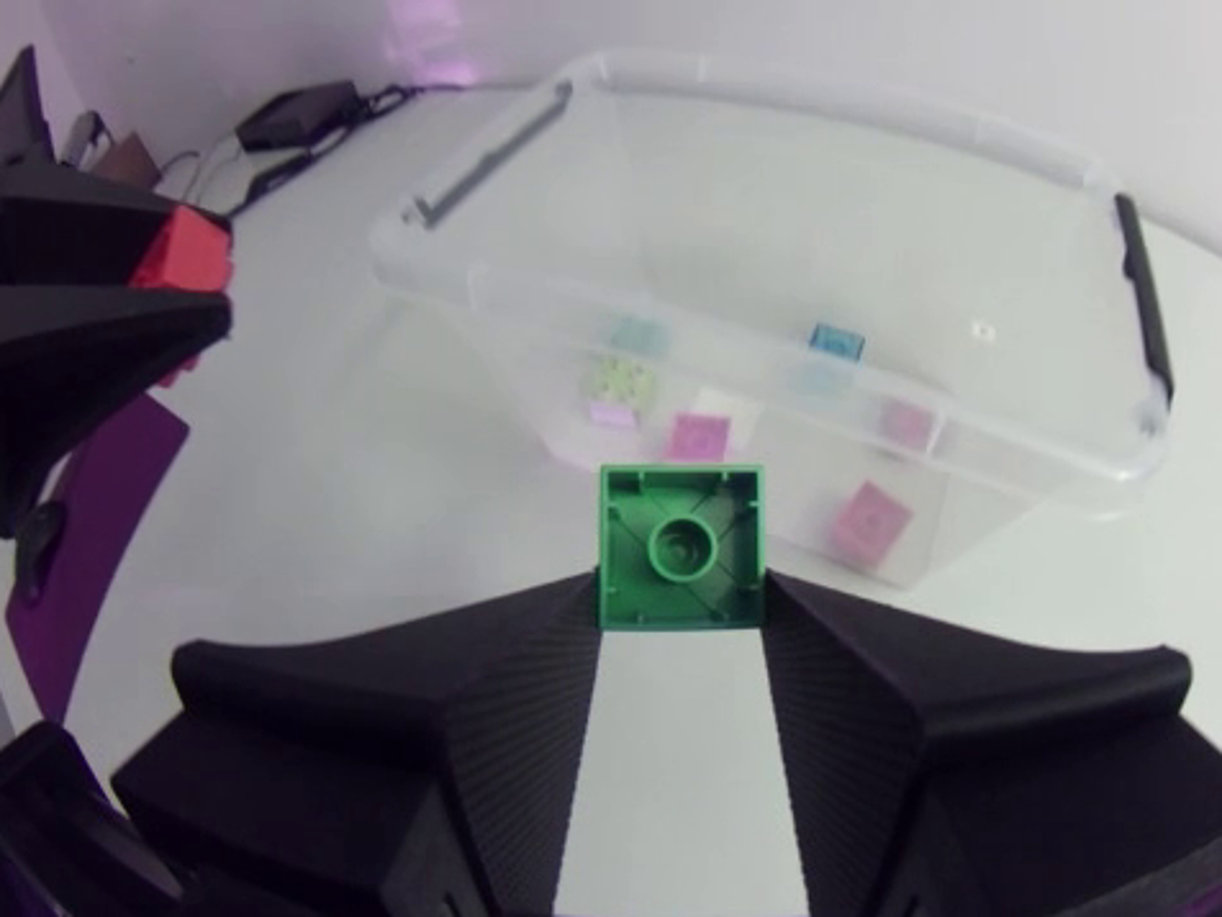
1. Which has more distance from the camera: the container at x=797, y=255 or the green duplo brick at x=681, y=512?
container
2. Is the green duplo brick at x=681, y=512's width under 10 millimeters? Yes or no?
No
